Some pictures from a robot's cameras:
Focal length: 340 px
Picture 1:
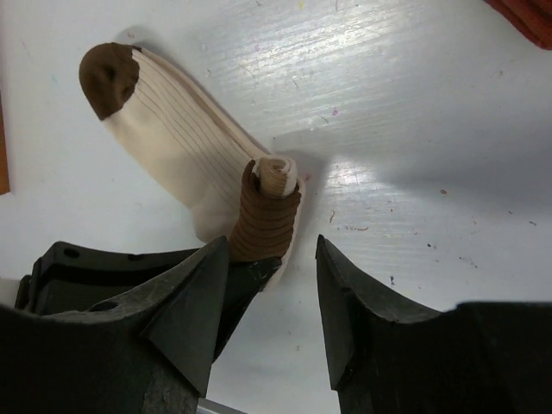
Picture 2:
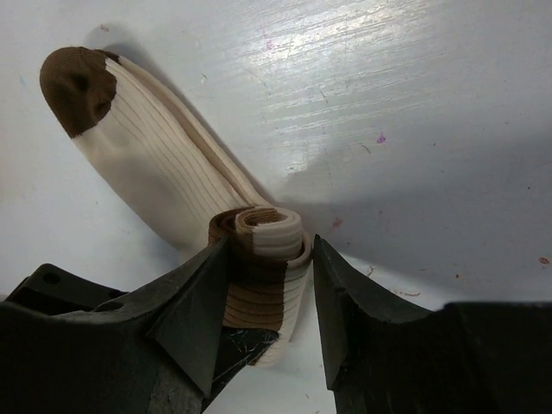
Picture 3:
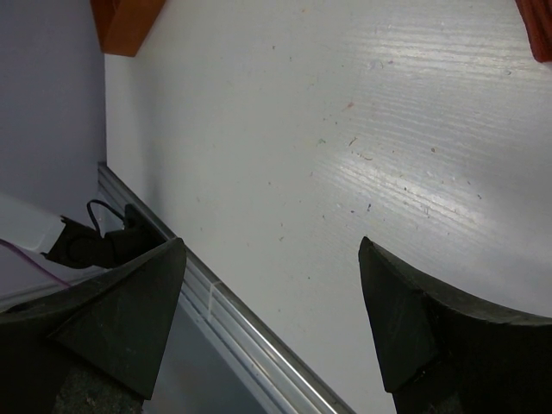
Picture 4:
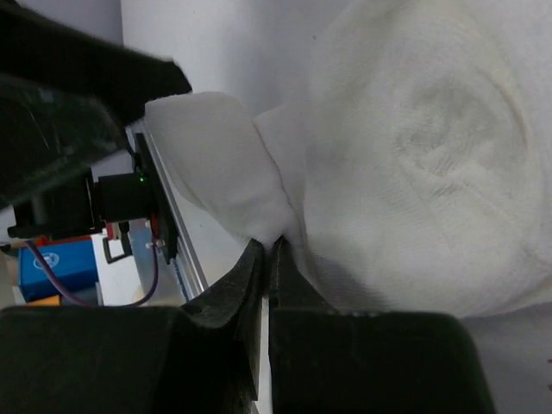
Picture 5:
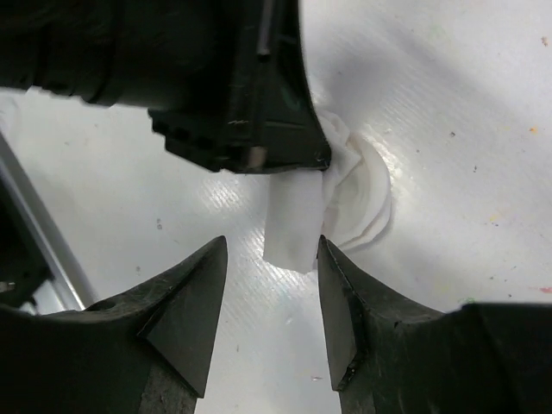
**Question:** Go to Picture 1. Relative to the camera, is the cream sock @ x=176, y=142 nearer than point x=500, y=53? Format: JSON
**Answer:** {"value": false}

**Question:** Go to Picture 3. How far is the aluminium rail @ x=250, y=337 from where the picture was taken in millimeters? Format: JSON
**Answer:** {"value_mm": 397}

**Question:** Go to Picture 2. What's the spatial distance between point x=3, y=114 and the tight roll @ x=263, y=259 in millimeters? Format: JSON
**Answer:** {"value_mm": 255}

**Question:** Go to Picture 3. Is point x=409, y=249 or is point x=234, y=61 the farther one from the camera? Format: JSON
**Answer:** {"value": "point x=234, y=61"}

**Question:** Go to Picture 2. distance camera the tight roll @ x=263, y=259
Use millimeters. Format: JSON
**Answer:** {"value_mm": 138}

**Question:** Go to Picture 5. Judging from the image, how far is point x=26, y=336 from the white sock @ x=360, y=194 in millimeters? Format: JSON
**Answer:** {"value_mm": 204}

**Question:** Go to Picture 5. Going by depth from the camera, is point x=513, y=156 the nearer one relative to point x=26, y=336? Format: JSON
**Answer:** {"value": false}

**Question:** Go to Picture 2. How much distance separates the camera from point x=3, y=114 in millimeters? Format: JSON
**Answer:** {"value_mm": 257}

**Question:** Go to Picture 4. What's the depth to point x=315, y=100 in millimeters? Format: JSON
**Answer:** {"value_mm": 129}

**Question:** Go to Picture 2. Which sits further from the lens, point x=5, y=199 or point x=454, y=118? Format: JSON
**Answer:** {"value": "point x=5, y=199"}

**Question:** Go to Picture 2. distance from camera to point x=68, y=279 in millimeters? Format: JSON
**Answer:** {"value_mm": 174}

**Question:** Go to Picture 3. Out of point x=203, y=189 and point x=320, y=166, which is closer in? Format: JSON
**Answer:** {"value": "point x=320, y=166"}

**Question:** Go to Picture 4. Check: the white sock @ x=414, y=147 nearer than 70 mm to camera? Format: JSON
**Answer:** {"value": false}

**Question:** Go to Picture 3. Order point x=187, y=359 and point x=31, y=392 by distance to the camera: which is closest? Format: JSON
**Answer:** {"value": "point x=31, y=392"}

